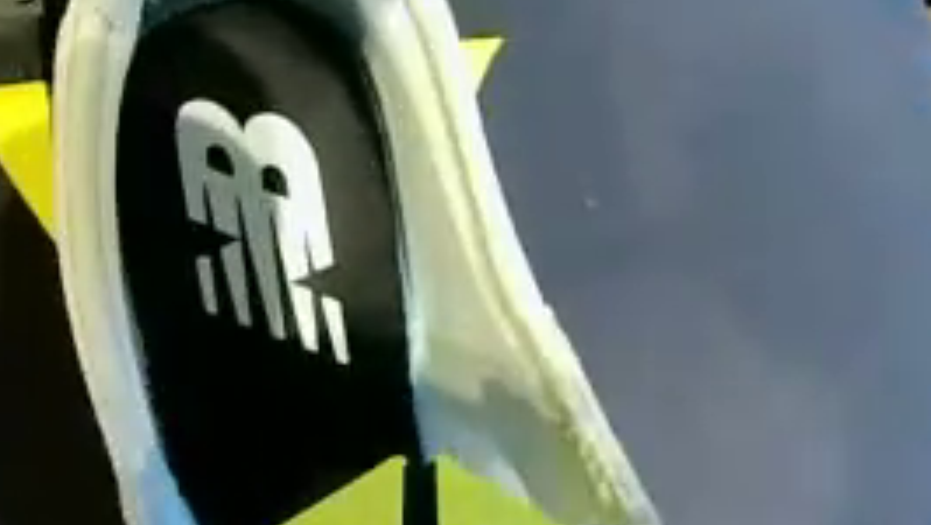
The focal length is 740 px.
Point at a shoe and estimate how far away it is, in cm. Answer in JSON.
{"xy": [302, 299], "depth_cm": 15.0}
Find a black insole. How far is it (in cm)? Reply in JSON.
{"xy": [257, 180], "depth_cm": 14.9}
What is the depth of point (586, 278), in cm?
22.8
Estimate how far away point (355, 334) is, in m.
0.152
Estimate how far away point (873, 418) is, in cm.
27.5
